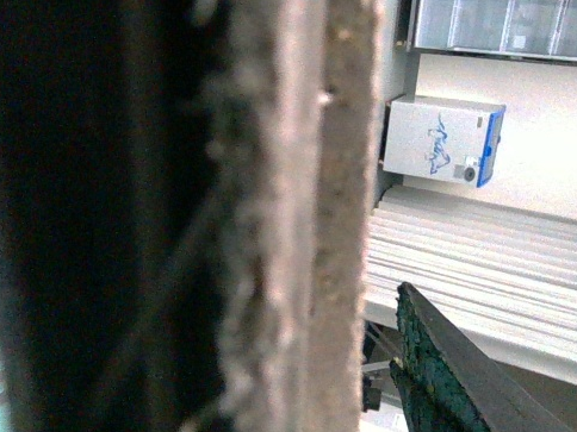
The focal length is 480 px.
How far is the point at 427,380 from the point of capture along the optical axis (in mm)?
82

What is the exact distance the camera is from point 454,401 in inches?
2.88

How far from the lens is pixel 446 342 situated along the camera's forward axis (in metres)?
0.080

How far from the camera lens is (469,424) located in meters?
0.069

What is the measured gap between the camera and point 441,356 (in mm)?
77

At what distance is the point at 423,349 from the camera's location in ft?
0.275
